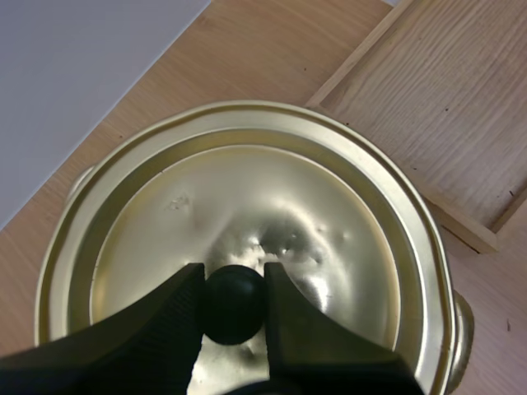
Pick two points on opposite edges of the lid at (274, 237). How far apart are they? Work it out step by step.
Actual size ≈ 16.1 cm
Opposite edges: (65, 211), (444, 259)
Size in the image = √((444 − 65)² + (259 − 211)²) = 382 px
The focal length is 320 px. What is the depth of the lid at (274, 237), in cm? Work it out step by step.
Distance from the camera = focal length × actual size ÷ size in the image = 320 × 16.1 ÷ 382 = 13.5 cm
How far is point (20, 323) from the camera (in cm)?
26.2
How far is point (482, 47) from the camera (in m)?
0.238
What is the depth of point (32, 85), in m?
0.308
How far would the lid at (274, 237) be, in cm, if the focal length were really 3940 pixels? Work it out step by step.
Distance from the camera = focal length × actual size ÷ size in the image = 3940 × 16.1 ÷ 382 = 166.1 cm
